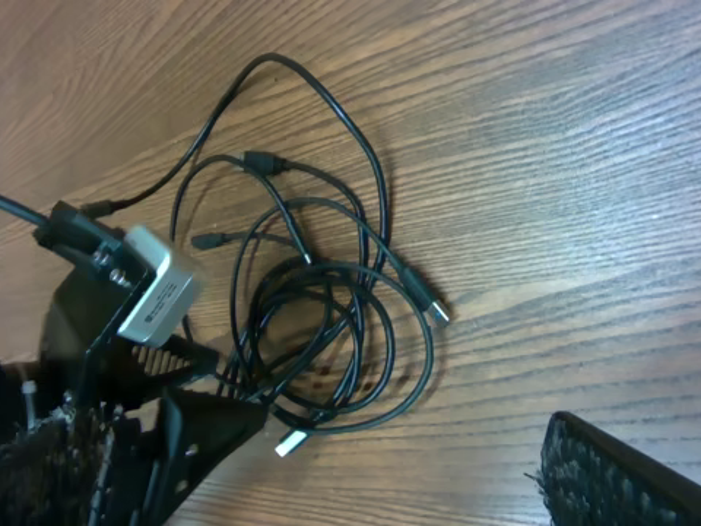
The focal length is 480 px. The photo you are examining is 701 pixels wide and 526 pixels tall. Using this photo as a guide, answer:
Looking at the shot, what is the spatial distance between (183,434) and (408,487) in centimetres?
14.5

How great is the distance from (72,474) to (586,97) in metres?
0.25

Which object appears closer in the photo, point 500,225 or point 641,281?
point 641,281

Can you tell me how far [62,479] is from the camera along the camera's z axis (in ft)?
0.25

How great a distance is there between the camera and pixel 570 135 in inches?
9.25

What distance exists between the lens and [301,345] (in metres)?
0.32

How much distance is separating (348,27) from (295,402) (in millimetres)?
248

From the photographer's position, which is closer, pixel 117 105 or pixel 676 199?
pixel 676 199

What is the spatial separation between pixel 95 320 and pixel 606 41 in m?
0.27

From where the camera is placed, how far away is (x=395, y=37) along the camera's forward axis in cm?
28.4

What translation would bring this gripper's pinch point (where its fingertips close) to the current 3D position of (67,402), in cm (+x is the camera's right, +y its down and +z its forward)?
(-11.8, 2.6, 10.4)

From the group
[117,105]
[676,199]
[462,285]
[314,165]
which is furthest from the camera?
[117,105]

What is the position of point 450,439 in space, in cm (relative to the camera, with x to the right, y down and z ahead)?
(5.6, 9.9, 27.0)

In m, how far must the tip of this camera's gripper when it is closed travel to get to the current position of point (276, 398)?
0.26

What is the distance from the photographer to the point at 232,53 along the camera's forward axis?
1.172 ft

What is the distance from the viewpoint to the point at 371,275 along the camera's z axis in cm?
28.4

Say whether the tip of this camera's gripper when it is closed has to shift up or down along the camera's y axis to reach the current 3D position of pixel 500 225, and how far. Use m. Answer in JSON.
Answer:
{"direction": "up", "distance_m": 0.054}

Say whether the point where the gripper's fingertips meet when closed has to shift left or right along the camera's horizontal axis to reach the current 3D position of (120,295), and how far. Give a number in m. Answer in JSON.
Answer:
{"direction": "left", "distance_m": 0.091}

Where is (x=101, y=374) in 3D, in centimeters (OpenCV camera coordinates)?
(-11.1, 5.0, 20.5)

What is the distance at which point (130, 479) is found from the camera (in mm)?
199

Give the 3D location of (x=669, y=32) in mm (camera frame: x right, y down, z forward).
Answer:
(141, -102, 214)

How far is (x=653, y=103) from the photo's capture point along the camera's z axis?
217 millimetres

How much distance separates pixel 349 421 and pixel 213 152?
0.23 meters

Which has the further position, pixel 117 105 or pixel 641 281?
pixel 117 105

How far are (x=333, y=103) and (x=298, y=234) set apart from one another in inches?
3.44

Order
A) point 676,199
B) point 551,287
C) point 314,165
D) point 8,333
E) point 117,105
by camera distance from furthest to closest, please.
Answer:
point 8,333, point 117,105, point 314,165, point 551,287, point 676,199

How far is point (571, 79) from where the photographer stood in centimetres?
23.4
